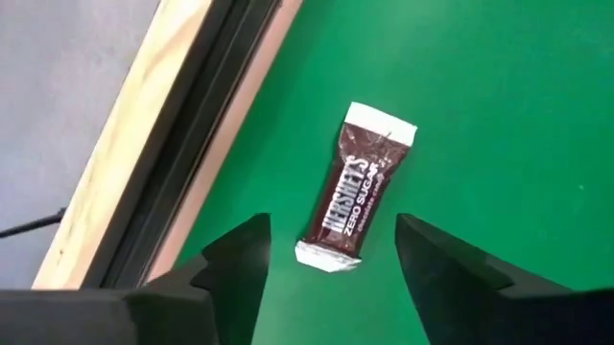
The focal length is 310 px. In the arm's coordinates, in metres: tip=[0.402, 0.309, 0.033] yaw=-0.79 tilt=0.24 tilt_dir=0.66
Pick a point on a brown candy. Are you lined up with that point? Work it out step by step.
Brown candy: at (354, 187)
Going straight down, the gripper lands at: (330, 211)
Offset right in the picture ~ 0.010 m
Offset up in the picture ~ 0.011 m
Picture right, in the arm's axes = (cos(yaw), sin(yaw)) = (cos(-0.79), sin(-0.79)) = (0.704, -0.710)
Picture up, in the arm's axes = (-sin(yaw), cos(yaw)) = (0.710, 0.704)
Move = offset right * picture right + offset up * picture up = 0.010 * (0.704, -0.710) + 0.011 * (0.710, 0.704) = (0.015, 0.001) m
New position = tip + move = (0.402, 0.309) + (0.015, 0.001) = (0.417, 0.310) m
Length of the move = sqrt(0.015**2 + 0.001**2) = 0.015 m
Lined up (within 0.02 m)? 0.015 < 0.02, so yes
